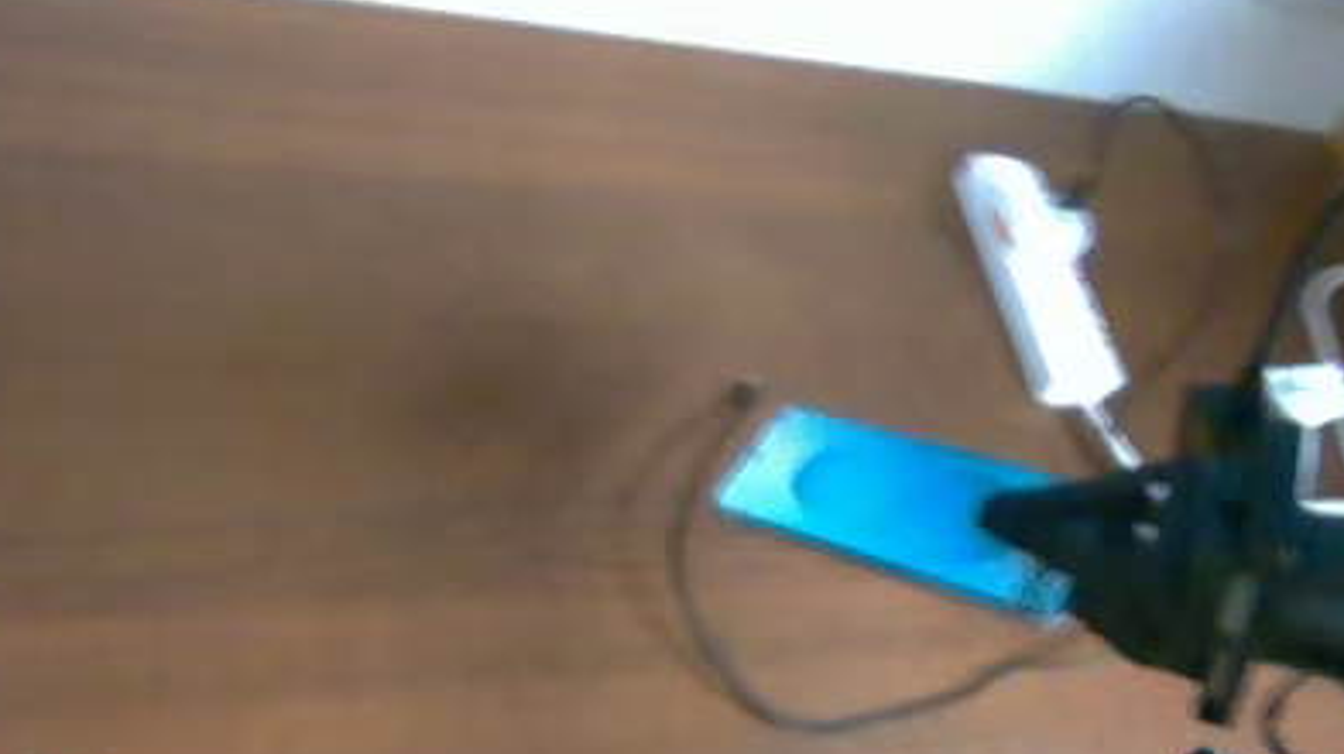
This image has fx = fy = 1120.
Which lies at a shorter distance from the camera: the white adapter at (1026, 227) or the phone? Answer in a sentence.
I'd say the phone.
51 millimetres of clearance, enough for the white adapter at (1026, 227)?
No.
